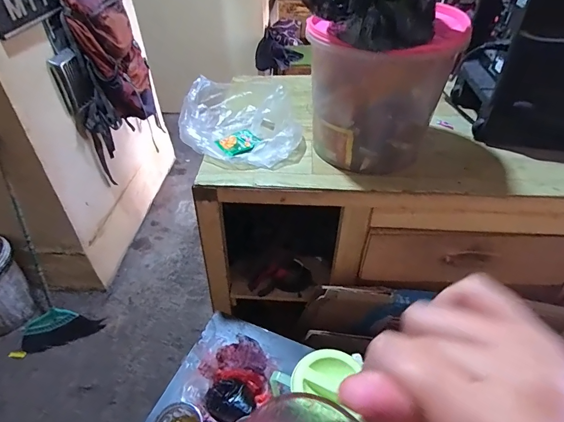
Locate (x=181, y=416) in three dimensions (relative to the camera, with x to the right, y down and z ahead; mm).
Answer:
(-159, 323, 577)

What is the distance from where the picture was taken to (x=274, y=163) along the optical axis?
741 mm

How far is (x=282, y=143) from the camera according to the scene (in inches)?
29.15

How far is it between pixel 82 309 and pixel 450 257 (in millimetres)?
1724

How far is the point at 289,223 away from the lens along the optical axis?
0.92 metres

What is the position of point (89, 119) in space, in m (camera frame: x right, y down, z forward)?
(-0.861, -0.407, 1.611)

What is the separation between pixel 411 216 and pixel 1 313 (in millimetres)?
1823

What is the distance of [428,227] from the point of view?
0.72m

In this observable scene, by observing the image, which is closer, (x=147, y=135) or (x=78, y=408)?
(x=78, y=408)

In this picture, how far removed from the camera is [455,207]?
0.69m

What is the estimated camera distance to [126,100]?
161.9 cm

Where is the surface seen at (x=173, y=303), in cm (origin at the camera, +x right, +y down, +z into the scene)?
(-52.5, 44.6, 176.2)

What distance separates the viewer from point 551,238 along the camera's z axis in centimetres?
75.3

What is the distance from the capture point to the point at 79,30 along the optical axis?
1461 mm

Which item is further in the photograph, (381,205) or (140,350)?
(140,350)

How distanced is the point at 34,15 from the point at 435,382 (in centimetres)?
170.0

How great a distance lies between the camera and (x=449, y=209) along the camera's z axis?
2.261ft

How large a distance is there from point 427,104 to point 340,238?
0.946 feet

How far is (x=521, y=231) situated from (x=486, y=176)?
0.12 metres

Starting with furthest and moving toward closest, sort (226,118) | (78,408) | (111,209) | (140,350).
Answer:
(111,209)
(140,350)
(78,408)
(226,118)

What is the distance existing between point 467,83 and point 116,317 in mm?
1640

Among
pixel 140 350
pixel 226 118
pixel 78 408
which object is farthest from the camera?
pixel 140 350

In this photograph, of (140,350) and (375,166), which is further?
(140,350)
